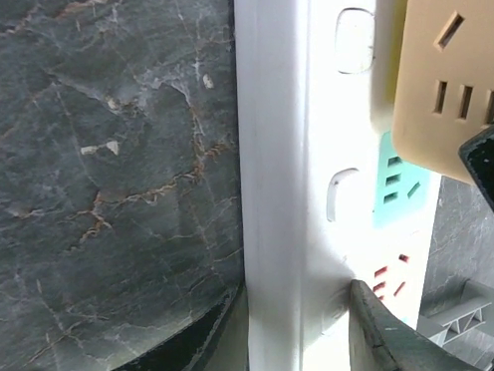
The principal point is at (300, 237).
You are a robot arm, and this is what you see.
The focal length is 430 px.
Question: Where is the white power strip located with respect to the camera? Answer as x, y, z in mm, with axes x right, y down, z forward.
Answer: 4, -42, 105

